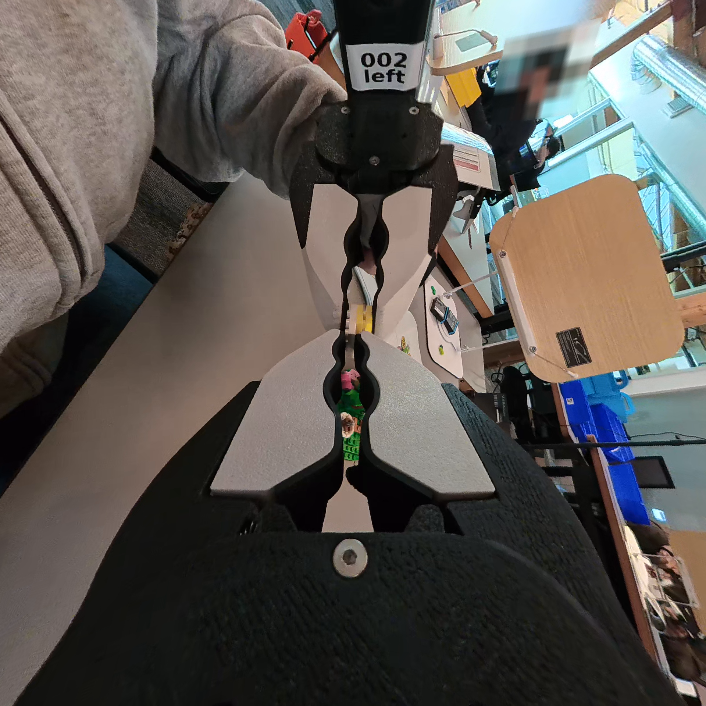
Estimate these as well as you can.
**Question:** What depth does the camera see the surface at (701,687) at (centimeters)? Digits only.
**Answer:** 156.4

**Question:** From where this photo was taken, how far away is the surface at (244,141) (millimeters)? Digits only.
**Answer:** 243

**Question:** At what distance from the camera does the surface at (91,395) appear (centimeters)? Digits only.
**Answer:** 19.2

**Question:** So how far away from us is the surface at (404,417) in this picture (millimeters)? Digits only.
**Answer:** 83

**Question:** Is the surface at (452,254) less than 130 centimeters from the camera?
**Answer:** Yes

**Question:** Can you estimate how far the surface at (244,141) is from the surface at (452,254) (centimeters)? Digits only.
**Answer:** 60.9

